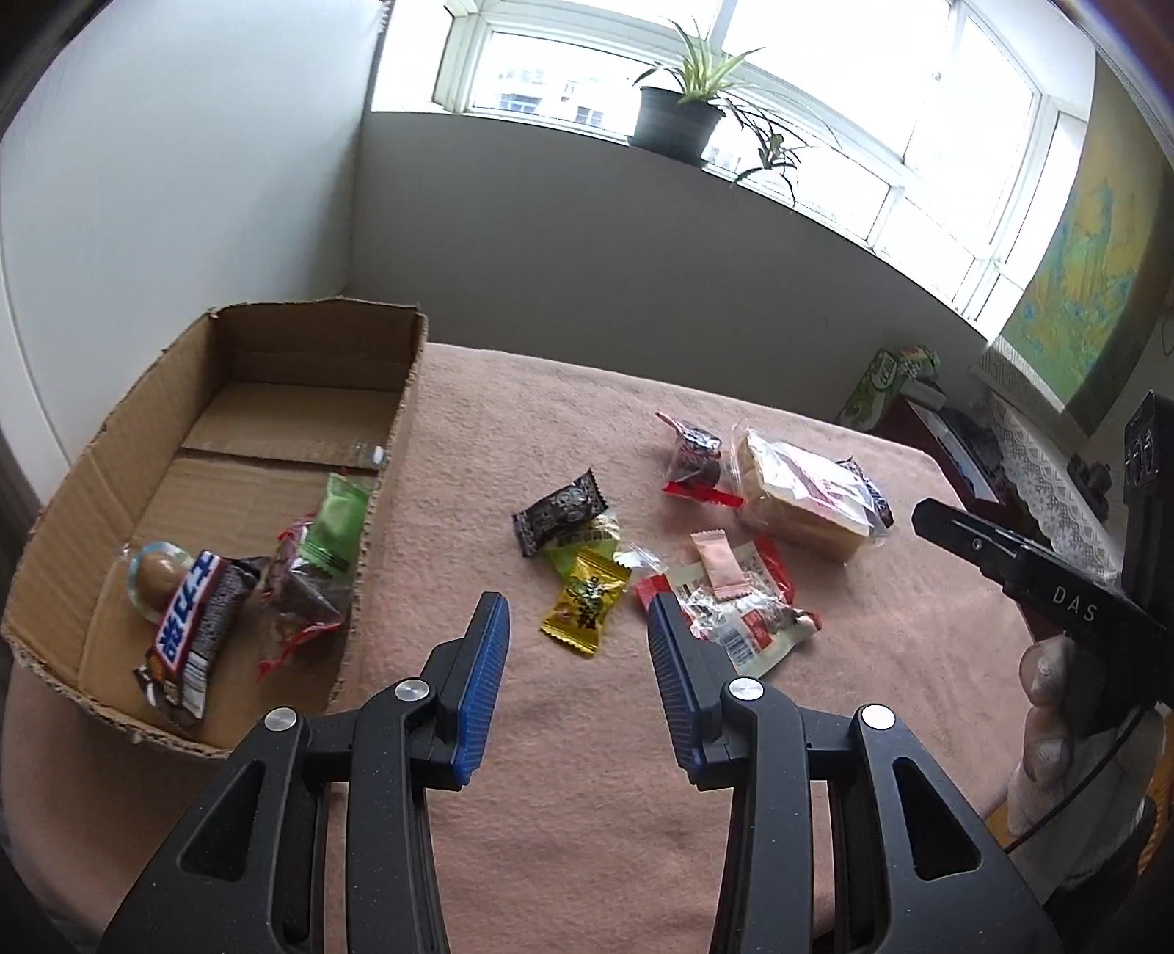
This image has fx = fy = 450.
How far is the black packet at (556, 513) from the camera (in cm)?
23.7
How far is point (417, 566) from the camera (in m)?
0.204
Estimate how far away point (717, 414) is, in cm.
37.3
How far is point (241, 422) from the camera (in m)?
0.226
